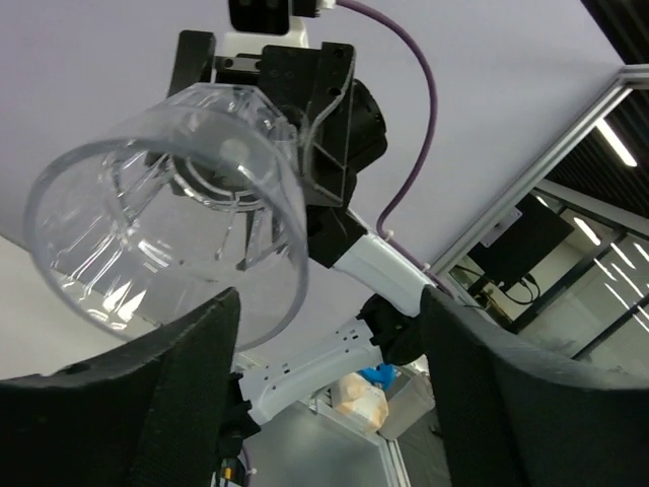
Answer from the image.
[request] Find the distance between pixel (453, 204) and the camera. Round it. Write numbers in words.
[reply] Eighty-two centimetres
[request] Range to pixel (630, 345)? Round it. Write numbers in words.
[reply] Four hundred twenty-three centimetres
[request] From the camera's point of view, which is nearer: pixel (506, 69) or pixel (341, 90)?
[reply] Pixel (341, 90)
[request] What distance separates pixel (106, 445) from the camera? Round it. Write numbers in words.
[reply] Six centimetres
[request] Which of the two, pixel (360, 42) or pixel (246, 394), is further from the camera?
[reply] Pixel (360, 42)
